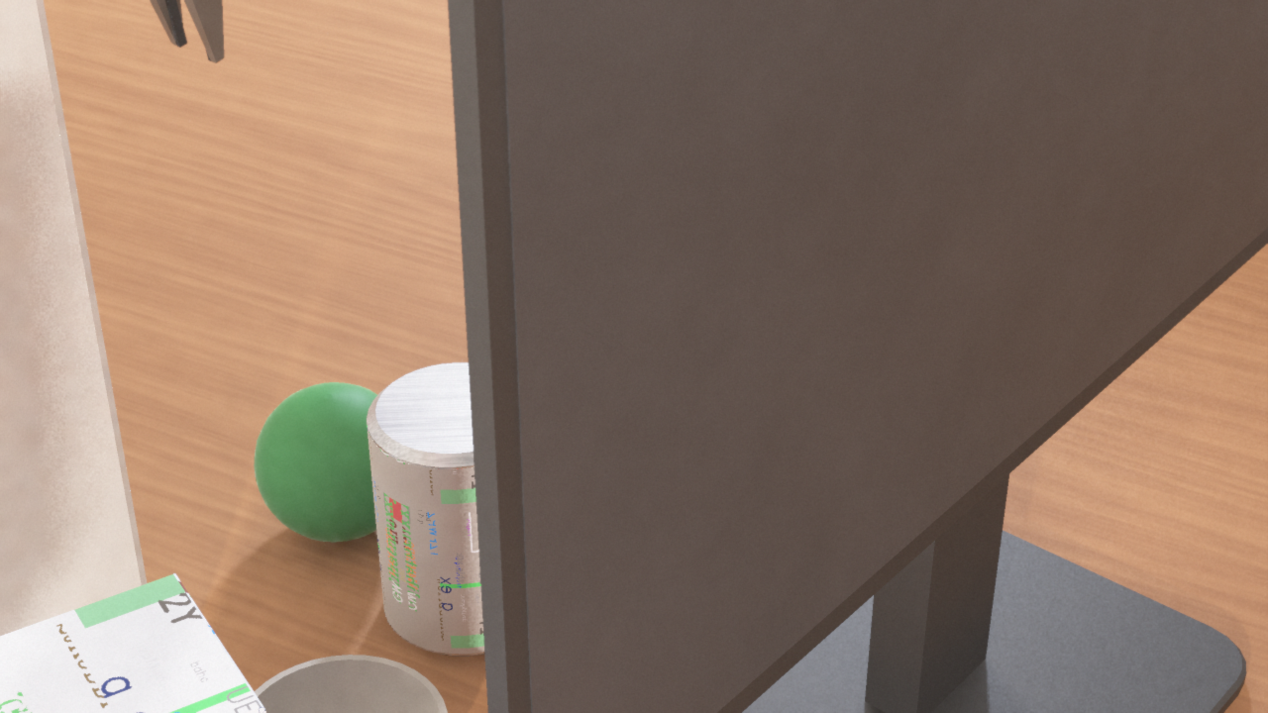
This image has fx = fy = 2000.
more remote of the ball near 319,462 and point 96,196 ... point 96,196
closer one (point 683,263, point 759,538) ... point 683,263
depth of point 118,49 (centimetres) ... 138.7
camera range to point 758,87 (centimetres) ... 53.3
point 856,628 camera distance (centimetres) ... 87.2
